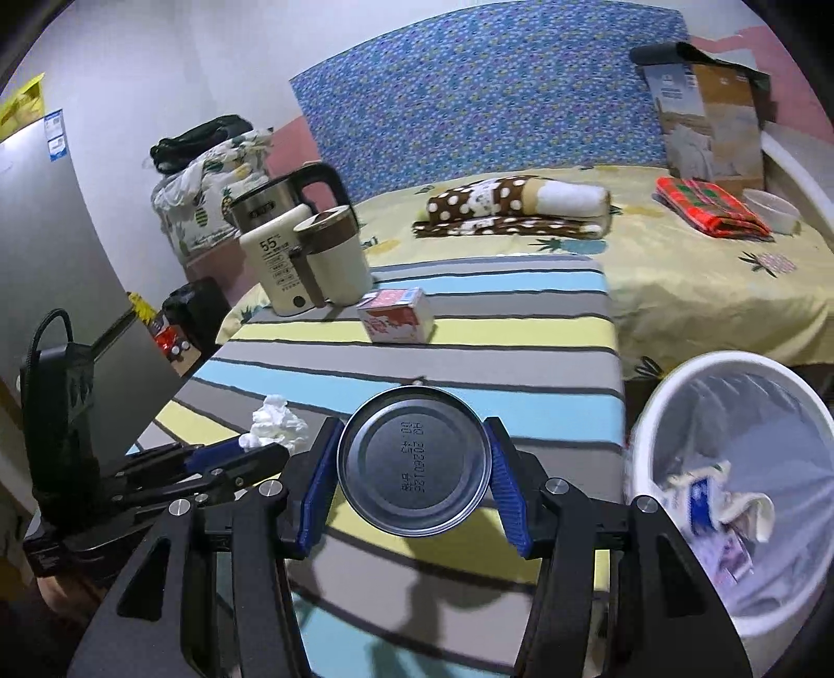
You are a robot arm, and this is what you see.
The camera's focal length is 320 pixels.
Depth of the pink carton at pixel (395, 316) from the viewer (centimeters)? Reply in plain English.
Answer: The pink carton at pixel (395, 316) is at a depth of 32.8 centimetres.
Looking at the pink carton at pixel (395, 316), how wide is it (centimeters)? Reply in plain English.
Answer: The pink carton at pixel (395, 316) has a width of 7.7 centimetres.
